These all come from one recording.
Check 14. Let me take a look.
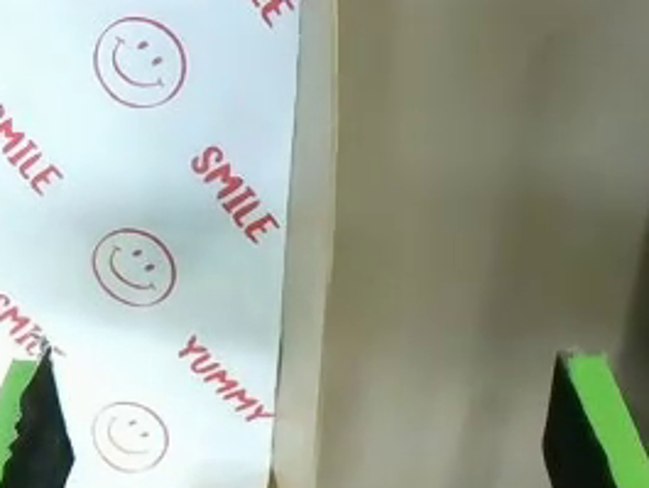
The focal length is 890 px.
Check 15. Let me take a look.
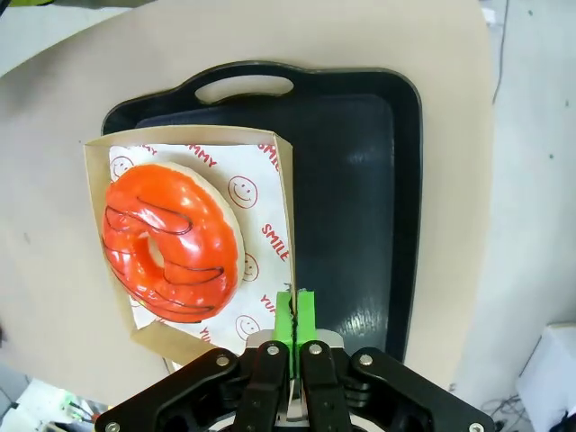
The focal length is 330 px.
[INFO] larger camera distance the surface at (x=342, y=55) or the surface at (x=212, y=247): surface at (x=342, y=55)
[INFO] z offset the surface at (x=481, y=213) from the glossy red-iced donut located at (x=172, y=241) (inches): 5
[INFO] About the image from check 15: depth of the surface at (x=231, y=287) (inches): 6
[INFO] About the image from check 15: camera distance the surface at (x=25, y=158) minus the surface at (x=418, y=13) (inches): 4
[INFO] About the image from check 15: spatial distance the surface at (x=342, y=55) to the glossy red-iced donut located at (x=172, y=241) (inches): 8
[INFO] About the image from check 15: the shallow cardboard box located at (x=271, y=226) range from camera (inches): 6
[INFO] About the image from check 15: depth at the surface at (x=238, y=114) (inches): 11
